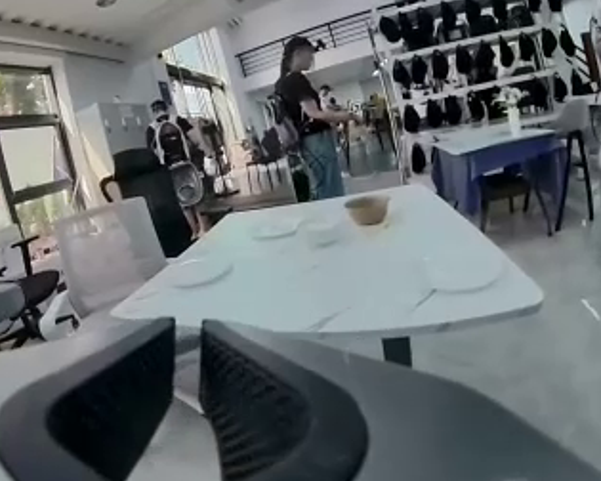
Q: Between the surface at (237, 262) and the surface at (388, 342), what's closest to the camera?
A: The surface at (388, 342).
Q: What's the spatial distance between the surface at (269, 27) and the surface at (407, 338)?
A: About 18.4 ft.
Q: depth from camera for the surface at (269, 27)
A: About 14.4 ft.
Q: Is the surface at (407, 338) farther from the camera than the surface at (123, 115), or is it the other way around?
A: The surface at (123, 115).
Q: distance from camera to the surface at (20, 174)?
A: About 6.4 ft.
